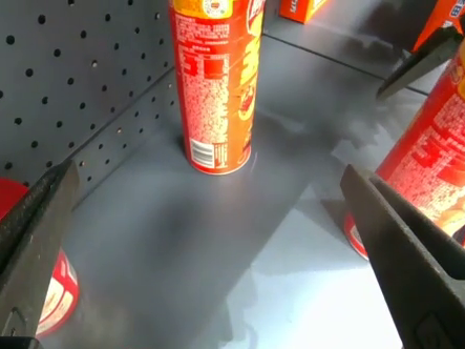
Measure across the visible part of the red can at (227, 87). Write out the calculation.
True size ≈ 6.1 cm
Endpoints: (177, 87), (255, 87)
Size in pixels = 255 − 177 = 78 px
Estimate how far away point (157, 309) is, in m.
0.27
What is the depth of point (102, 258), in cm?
30.2
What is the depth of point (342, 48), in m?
0.42
